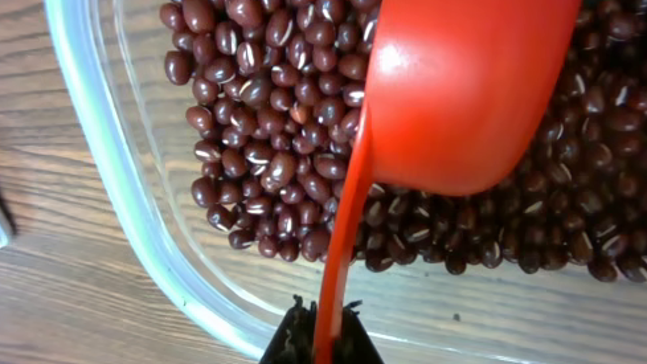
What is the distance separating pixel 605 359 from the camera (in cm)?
15.7

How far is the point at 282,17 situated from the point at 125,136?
4.5cm

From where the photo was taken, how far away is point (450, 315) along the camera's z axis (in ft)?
0.569

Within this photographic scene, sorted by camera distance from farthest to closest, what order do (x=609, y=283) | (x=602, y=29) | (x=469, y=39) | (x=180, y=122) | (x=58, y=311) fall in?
(x=58, y=311)
(x=180, y=122)
(x=609, y=283)
(x=602, y=29)
(x=469, y=39)

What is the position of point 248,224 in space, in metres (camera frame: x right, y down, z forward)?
(-0.021, 0.012, 0.120)

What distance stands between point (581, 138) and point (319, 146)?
2.43 inches

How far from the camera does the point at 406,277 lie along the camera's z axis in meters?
0.173

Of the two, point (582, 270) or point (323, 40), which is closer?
point (323, 40)

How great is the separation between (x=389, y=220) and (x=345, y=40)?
47 millimetres

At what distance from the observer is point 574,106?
0.097 m

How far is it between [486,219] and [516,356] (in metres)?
0.093

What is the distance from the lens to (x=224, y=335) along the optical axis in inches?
4.14

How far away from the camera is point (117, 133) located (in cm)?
9.0

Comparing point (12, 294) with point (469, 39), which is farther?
point (12, 294)

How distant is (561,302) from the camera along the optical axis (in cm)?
15.4

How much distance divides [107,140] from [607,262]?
11.7cm

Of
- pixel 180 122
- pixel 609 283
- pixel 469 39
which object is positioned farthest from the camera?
pixel 180 122

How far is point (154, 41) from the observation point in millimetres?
165

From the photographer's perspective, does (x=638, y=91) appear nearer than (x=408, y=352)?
Yes

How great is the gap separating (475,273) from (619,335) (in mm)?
54

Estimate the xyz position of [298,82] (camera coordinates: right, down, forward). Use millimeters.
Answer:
(-6, -24, 104)

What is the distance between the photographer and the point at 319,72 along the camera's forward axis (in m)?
0.102

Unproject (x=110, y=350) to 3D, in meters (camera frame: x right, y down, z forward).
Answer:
(-0.139, 0.109, 0.283)
